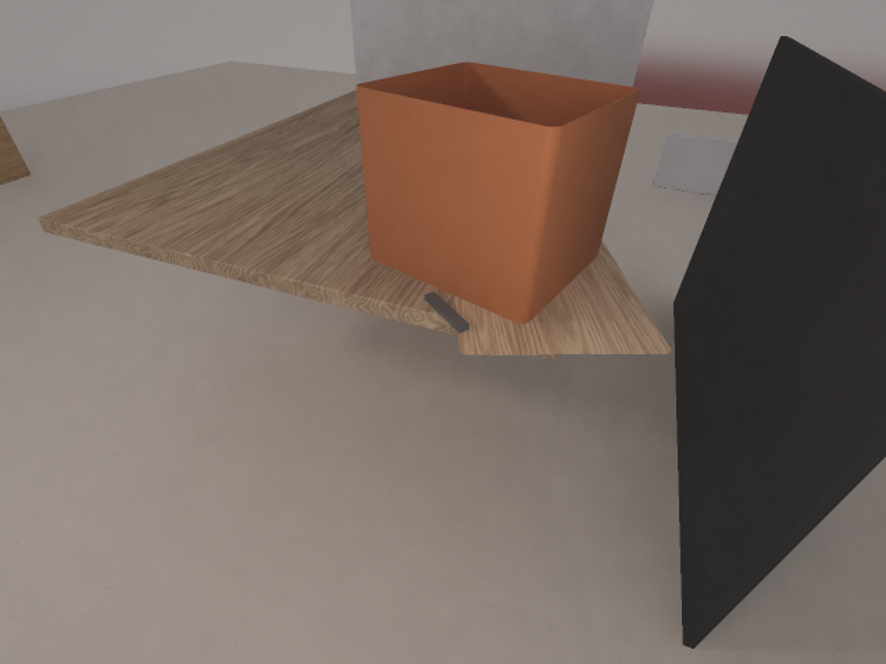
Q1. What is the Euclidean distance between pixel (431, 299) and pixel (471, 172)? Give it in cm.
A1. 18.4cm

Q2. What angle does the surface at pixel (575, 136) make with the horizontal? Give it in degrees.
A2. 90 deg

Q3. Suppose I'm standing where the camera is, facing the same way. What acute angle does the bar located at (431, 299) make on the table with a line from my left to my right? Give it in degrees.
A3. 58 deg

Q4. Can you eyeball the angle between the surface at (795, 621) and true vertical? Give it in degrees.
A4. 90 deg

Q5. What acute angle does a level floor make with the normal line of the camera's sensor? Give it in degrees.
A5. 39 deg

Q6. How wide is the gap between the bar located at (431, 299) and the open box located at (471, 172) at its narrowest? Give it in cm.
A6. 2.1cm

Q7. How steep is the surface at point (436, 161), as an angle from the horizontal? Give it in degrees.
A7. 90 deg

